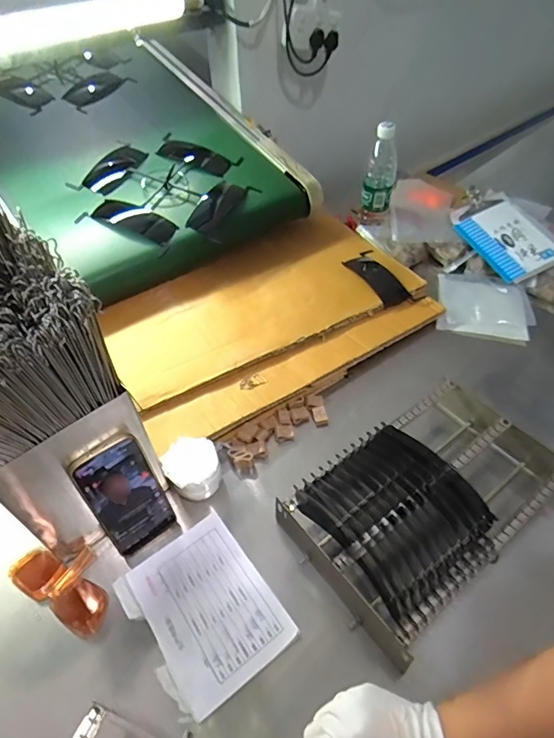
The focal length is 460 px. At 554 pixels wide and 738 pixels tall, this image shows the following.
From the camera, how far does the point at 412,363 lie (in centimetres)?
78.2

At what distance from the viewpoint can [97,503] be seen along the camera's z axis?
0.50 metres

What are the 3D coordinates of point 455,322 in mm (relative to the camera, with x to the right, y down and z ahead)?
(317, -82, 810)

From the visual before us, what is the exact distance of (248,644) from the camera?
478 mm

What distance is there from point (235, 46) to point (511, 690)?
116.6 cm

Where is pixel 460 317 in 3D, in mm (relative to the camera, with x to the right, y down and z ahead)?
(325, -91, 811)

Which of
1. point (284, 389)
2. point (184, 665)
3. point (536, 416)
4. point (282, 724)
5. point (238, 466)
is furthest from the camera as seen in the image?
point (282, 724)

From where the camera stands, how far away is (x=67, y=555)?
544mm

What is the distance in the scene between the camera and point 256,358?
2.374 ft

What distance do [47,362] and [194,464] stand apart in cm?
25.2

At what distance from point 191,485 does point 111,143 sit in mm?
774

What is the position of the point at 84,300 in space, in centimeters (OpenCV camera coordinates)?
(-15.8, -5.6, 37.4)

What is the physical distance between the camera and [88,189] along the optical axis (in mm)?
875

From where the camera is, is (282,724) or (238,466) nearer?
(238,466)

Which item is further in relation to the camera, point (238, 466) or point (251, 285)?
point (251, 285)

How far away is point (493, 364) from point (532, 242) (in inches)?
10.55

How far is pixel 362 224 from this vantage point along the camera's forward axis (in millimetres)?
1003

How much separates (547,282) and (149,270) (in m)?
0.73

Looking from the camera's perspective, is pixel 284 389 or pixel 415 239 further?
pixel 415 239

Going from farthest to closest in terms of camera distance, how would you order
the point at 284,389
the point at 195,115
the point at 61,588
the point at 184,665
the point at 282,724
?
the point at 195,115 → the point at 282,724 → the point at 284,389 → the point at 61,588 → the point at 184,665

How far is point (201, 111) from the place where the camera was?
3.497 feet

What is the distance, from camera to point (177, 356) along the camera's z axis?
2.396 feet

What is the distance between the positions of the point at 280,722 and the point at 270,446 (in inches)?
27.62
